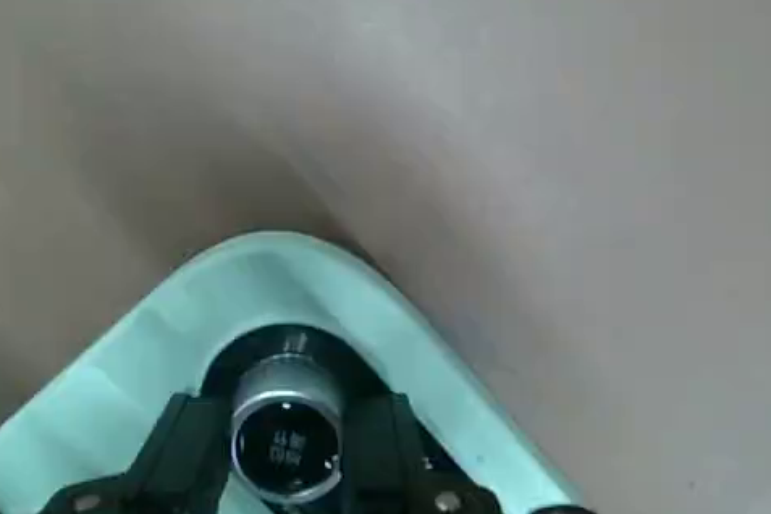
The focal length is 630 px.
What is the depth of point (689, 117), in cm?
21.0
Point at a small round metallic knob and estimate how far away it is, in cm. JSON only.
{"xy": [286, 416], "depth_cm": 15.6}
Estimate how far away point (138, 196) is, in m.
0.221
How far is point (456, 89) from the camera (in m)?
0.211
